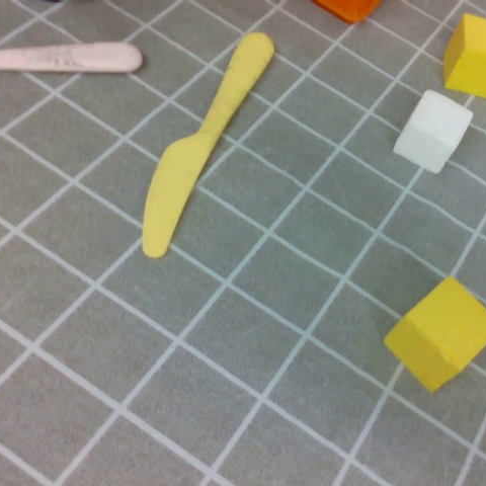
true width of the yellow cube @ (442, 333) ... 5 centimeters
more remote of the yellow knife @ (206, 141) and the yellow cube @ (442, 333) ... The yellow knife
